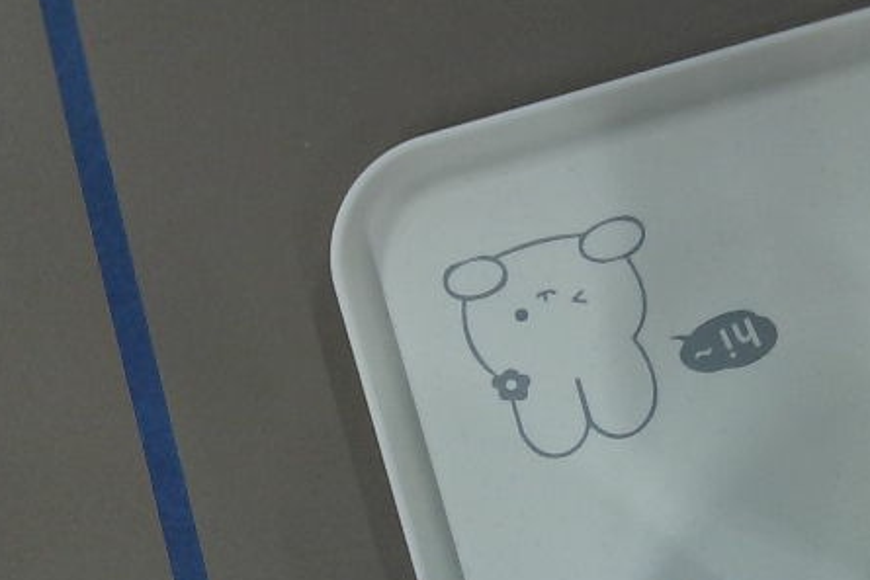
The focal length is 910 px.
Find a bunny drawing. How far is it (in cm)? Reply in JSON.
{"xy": [556, 342], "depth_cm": 26.5}
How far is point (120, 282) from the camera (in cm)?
27.2
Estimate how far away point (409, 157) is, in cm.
25.8
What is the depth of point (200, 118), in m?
0.272
